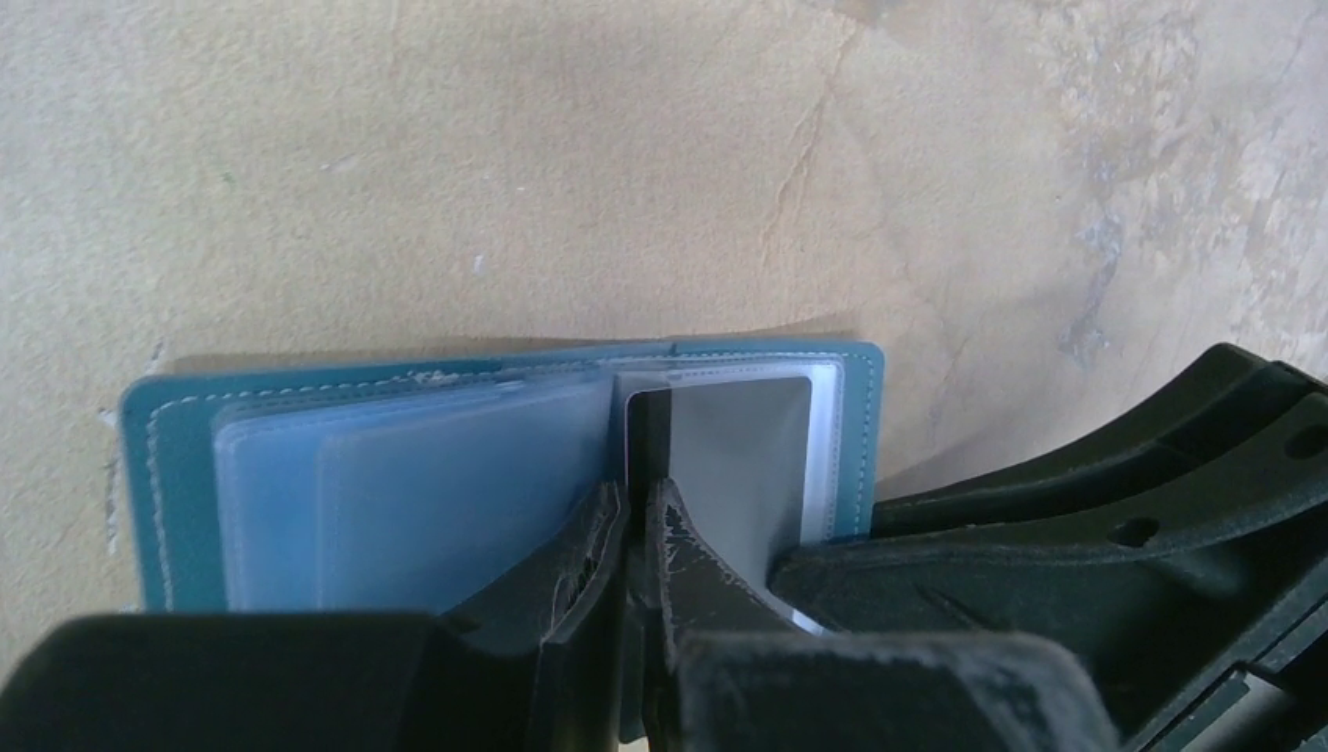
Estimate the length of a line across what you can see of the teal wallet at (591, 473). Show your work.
True span ~ 15.7 cm
Edge pixels: (132, 501), (874, 457)
Span in the image = sqrt((874 - 132)**2 + (501 - 457)**2) = 743 px
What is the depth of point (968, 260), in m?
0.205
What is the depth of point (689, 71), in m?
0.143
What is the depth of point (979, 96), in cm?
19.2
